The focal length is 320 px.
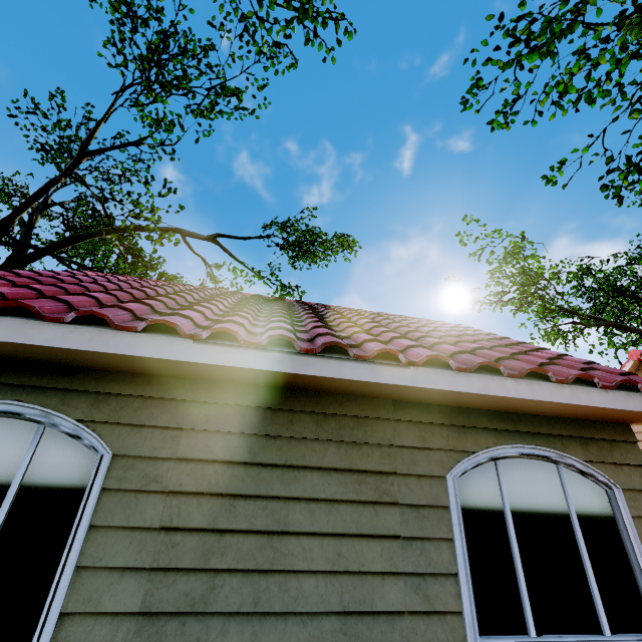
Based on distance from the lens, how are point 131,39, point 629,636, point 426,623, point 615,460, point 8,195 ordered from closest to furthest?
point 426,623, point 629,636, point 615,460, point 131,39, point 8,195

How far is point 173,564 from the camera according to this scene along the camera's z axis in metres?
2.42

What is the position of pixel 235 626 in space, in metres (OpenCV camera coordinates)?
(-0.62, 2.22, 2.33)

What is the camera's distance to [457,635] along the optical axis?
2555 mm

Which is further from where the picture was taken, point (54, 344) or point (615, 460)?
point (615, 460)

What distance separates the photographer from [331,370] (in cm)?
289

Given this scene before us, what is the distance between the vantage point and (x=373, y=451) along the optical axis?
3.10 metres

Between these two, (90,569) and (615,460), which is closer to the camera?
(90,569)

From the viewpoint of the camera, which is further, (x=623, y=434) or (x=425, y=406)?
(x=623, y=434)

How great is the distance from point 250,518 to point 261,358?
1.31 metres

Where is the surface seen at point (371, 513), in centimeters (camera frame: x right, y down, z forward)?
(45, 171, 285)

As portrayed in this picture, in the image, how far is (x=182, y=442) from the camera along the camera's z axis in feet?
9.24

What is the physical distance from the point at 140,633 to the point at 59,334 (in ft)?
7.39

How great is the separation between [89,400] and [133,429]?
1.57 ft

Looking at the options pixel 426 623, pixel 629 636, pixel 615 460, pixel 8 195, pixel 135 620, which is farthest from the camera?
pixel 8 195

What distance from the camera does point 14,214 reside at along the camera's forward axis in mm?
11086

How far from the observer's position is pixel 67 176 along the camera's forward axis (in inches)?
397

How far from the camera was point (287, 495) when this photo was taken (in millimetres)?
2779

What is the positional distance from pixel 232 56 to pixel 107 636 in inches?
557

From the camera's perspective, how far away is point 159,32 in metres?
9.48

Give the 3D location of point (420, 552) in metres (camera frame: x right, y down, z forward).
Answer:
(0.86, 2.00, 2.78)

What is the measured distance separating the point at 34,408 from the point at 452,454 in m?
3.84

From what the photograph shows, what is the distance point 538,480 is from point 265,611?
9.45ft
